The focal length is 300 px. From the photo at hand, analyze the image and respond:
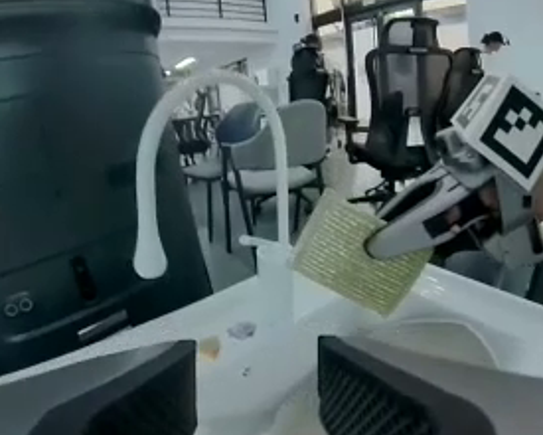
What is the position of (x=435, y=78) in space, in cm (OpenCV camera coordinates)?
(89.1, -74.0, 139.9)

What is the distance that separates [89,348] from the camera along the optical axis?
0.357 meters

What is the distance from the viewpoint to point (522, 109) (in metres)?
0.177

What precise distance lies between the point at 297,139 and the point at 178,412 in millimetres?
1207

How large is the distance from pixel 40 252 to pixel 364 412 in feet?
1.644

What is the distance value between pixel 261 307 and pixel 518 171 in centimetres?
38.1

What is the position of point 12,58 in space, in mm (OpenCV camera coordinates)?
(-369, -222, 307)

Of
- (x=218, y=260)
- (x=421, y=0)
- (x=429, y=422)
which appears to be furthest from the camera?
(x=421, y=0)

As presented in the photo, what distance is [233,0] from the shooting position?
538.1cm

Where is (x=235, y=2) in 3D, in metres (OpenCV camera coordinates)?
(-0.734, -4.544, 5.411)

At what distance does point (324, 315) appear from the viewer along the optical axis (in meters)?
0.475

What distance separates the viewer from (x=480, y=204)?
0.218 meters

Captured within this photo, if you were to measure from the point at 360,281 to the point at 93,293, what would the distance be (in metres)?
0.445

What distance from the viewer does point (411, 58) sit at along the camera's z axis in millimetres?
1345

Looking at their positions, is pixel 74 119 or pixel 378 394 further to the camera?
pixel 74 119

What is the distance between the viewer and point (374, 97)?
5.042ft

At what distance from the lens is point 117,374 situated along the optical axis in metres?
0.068

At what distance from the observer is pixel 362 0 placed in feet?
16.384

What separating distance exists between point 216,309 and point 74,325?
0.260 metres

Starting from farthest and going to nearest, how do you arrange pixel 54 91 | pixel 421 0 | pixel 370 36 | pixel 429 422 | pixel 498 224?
pixel 370 36, pixel 421 0, pixel 54 91, pixel 498 224, pixel 429 422

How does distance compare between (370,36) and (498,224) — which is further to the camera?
(370,36)

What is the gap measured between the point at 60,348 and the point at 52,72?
0.459 metres

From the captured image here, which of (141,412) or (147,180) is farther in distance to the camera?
(147,180)
